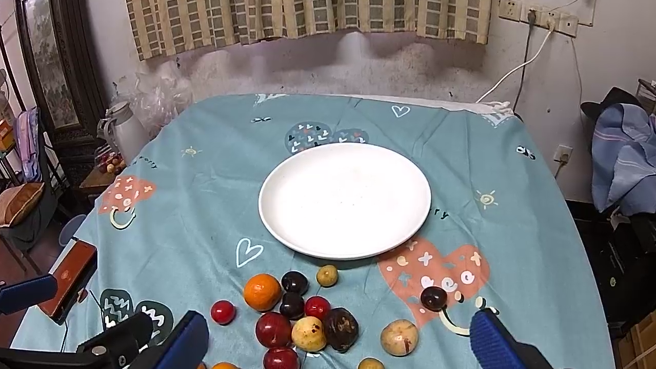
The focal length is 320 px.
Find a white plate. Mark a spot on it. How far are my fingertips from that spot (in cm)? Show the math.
Where the fingertips would meet: at (343, 310), depth ~ 12.9 cm
White plate: at (344, 200), depth ~ 49.6 cm
Ahead = object depth - fingertip depth = 49.6 - 12.9 = 36.7 cm
Right of the fingertips ~ 0.6 cm
Down from the fingertips ~ -7.2 cm
Straight-line distance = sqrt(ahead**2 + right**2 + down**2) = sqrt(36.7**2 + 0.6**2 + (-7.2)**2) = 37.4 cm
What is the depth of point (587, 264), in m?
0.369
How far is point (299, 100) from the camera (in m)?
0.759
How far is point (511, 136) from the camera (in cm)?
58.9
